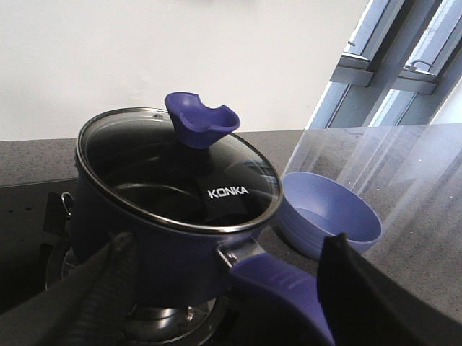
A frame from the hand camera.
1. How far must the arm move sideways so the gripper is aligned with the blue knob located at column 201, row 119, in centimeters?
Roughly 2.1 cm left.
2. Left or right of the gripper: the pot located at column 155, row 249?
Left, as far as I can tell.
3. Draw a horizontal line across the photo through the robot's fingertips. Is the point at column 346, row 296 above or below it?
The point at column 346, row 296 appears below the robot's fingertips in the photo.
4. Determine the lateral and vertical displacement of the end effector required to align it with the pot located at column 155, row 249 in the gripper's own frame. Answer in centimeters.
Shift 4.8 cm left and 6.5 cm down.
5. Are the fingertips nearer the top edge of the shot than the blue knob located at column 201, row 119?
No.
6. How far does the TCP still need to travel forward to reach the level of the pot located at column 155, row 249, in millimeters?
101 mm from the fingertips.
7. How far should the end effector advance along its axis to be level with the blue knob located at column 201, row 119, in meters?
0.172 m more.
